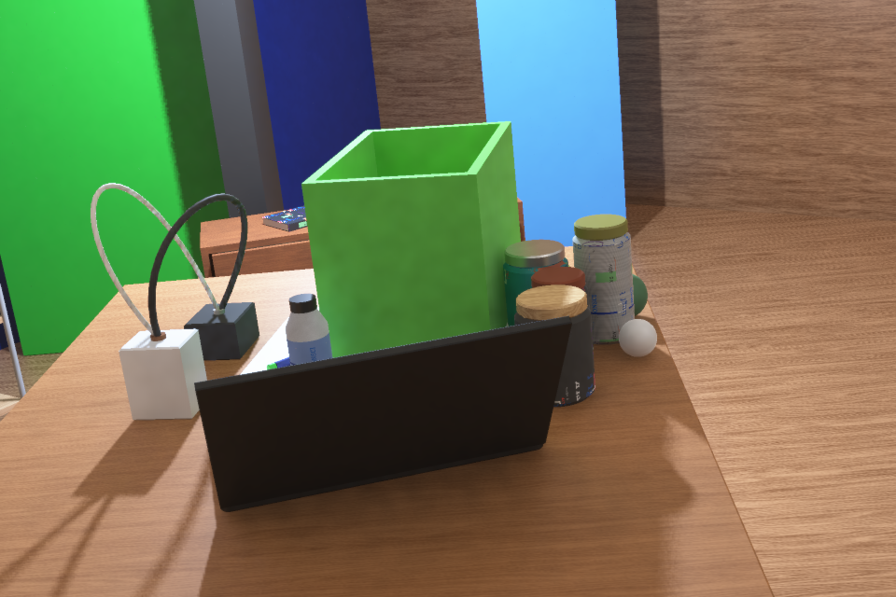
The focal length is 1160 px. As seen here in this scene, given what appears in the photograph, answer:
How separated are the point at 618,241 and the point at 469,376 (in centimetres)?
39.1

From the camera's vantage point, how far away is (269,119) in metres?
3.408

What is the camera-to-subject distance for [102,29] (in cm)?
343.1

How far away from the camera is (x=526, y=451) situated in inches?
43.65

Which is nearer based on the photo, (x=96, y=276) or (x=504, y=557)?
(x=504, y=557)

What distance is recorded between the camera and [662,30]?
451.1cm

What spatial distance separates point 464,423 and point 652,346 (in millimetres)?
336

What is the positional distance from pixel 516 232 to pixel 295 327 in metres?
0.405

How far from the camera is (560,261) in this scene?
137.6 centimetres

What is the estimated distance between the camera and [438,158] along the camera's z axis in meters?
1.569

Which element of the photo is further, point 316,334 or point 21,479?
point 316,334

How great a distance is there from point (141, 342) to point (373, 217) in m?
0.289

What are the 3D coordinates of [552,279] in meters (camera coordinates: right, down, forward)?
(0.115, -0.021, 1.284)

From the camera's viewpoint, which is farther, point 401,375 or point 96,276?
point 96,276

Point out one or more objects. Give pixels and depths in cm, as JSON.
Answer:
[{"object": "ball", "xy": [637, 338], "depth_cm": 128.7}, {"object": "laptop", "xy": [381, 413], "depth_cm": 99.5}]

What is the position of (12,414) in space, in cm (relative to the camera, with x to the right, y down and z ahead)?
(-49.8, 13.3, 133.1)

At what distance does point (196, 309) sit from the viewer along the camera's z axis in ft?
5.356

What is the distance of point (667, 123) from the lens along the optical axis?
182.04 inches
